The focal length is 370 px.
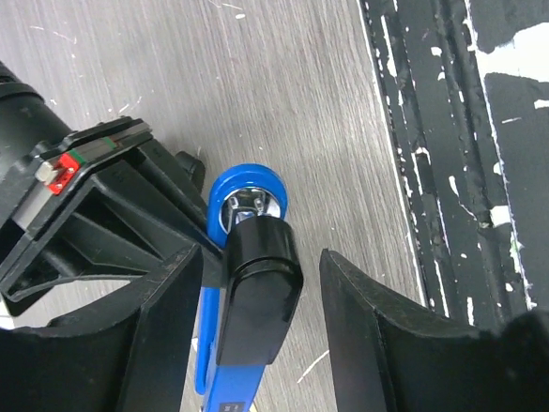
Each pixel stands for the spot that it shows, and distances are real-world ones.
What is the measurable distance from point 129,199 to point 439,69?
0.687 ft

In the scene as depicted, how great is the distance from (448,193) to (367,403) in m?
0.214

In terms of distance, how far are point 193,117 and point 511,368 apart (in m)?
0.348

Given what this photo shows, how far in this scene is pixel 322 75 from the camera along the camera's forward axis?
11.15 inches

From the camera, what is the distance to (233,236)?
0.136m

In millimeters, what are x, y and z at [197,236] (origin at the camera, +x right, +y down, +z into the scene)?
(-36, 14, 171)

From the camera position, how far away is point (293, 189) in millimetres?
313

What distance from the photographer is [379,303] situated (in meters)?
0.088

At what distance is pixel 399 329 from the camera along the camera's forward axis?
0.066 m

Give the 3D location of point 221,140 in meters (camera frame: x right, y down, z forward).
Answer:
(-0.050, -0.061, 0.342)

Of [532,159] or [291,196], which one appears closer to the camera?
[532,159]

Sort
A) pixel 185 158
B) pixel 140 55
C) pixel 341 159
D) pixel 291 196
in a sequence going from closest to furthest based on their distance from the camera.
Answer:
pixel 341 159
pixel 291 196
pixel 185 158
pixel 140 55

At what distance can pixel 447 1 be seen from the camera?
0.234 metres

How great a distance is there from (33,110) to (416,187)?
0.236m

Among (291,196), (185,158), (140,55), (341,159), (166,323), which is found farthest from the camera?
(140,55)

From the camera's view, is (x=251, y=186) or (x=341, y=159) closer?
(x=251, y=186)

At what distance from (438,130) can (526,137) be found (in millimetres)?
50

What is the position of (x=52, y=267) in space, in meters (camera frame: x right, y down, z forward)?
(-0.114, 0.032, 0.184)

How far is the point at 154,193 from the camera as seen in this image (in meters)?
0.166

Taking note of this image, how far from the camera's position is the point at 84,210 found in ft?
0.529

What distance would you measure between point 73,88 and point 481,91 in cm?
43.1

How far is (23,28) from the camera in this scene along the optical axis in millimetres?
468

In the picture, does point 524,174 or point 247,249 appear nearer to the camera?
point 247,249
